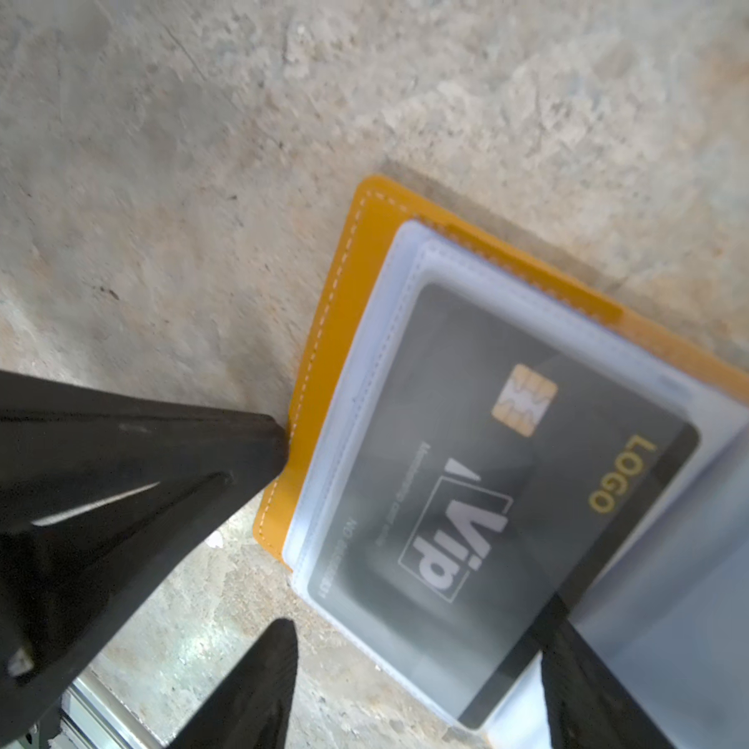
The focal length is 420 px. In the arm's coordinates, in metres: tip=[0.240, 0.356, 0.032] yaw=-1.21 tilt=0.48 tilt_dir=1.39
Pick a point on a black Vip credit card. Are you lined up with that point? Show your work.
Black Vip credit card: at (482, 492)
Going straight down, the gripper lands at: (429, 613)
Gap right in the image ≈ 0.012 m
Gap up in the image ≈ 0.033 m
Image right, in the arm's axes = (cos(yaw), sin(yaw)) = (cos(-1.21), sin(-1.21)) = (0.353, -0.936)
Image up, in the arm's axes = (-sin(yaw), cos(yaw)) = (0.936, 0.353)
Move = gap right × image right + gap up × image up = 0.012 × (0.353, -0.936) + 0.033 × (0.936, 0.353) = (0.035, 0.000) m
Goal = tip + move = (0.240, 0.356) + (0.035, 0.000) = (0.275, 0.356) m
Distance to move = √(0.035² + 0.000²) = 0.035 m
Lined up (within 0.02 m)? 0.035 ≥ 0.02, so no
